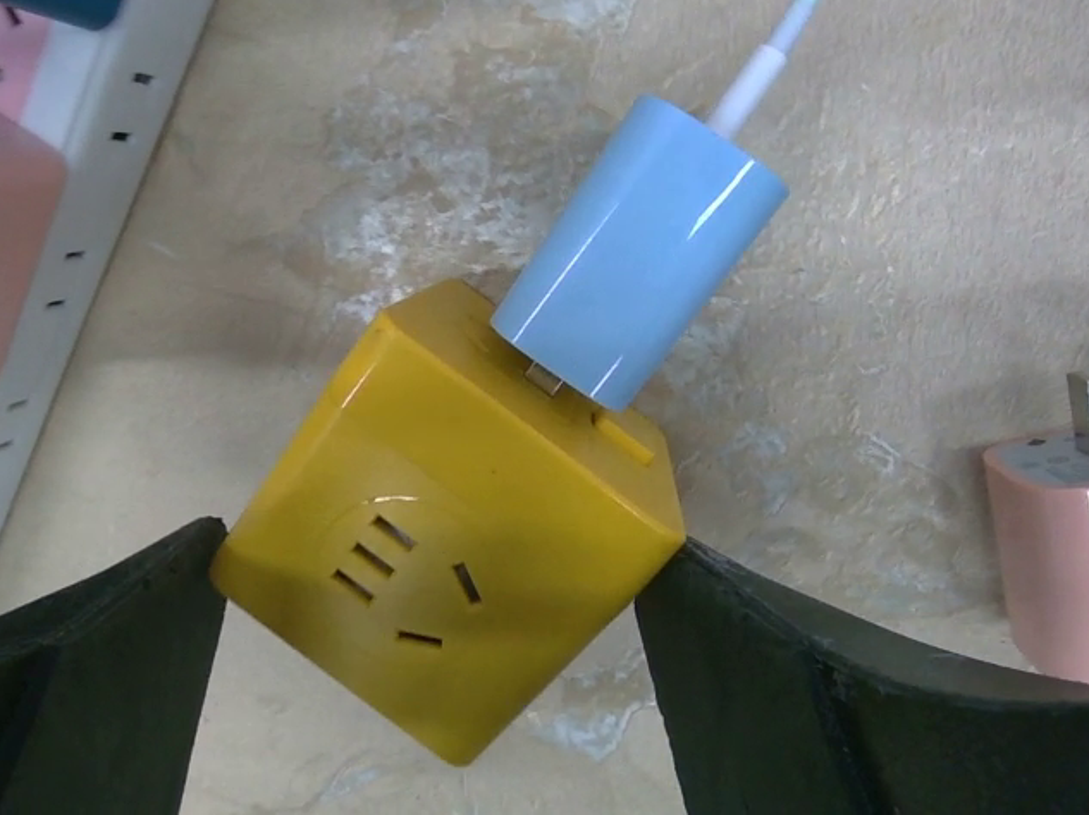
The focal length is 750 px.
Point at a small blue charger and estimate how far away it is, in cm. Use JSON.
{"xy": [676, 200], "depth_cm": 10.8}
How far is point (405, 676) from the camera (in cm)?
12.5
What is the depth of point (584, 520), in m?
0.113
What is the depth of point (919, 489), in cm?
15.7
